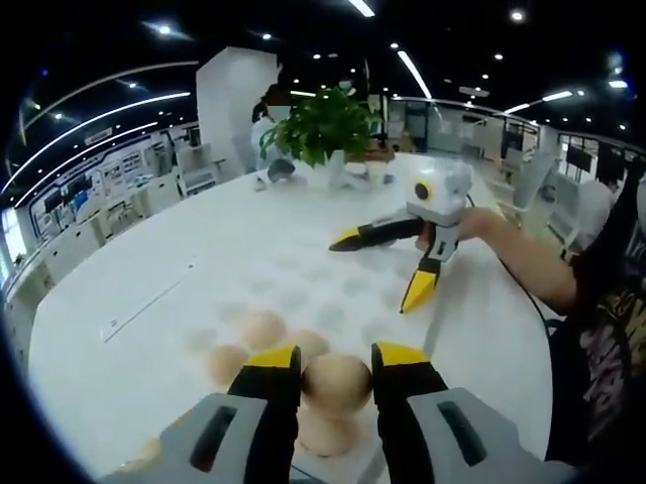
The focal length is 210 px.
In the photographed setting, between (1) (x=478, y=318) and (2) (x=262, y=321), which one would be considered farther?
(1) (x=478, y=318)

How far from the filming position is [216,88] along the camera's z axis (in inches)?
87.54

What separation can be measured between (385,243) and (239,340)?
0.235m

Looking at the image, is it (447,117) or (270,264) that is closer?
(270,264)

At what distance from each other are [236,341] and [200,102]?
157.63 inches

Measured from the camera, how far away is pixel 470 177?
227 mm

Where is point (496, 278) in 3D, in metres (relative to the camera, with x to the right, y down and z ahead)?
(0.265, 0.053, 0.265)

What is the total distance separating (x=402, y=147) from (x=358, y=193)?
553.0 centimetres

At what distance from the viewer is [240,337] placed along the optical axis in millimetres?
175

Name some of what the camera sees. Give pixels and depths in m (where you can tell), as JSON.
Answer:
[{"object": "potted plant", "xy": [322, 122], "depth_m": 0.553}, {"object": "tan egg", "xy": [336, 383], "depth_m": 0.083}, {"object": "white egg tray", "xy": [303, 293], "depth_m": 0.242}, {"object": "person", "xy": [267, 106]}]

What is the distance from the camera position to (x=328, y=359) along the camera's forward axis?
0.097 meters

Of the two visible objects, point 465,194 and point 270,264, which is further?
point 270,264

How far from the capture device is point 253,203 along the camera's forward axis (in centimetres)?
62.9

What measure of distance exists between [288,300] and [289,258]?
0.086m

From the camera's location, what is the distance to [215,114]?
2.444 m

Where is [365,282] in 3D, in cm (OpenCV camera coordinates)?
(4.2, 4.4, 25.2)

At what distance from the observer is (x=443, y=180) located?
0.221 metres

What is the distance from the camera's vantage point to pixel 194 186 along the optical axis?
2.131m
